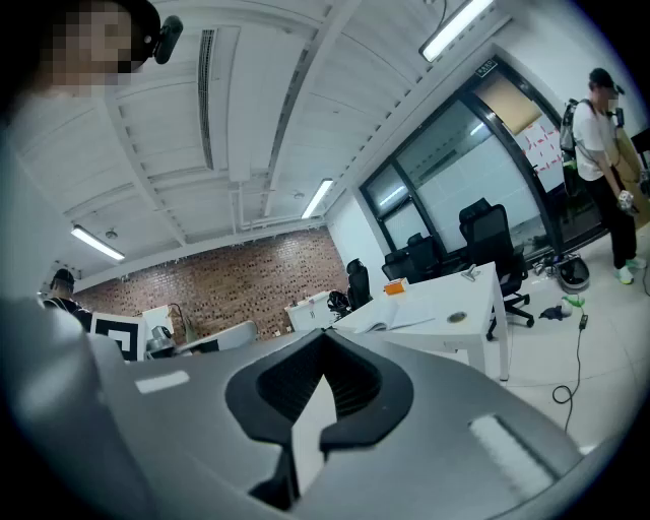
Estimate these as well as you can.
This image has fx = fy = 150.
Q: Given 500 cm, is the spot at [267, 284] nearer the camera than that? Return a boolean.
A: true
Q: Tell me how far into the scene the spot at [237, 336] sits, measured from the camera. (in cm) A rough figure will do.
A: 14
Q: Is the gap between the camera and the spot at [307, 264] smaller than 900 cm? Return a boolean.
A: true
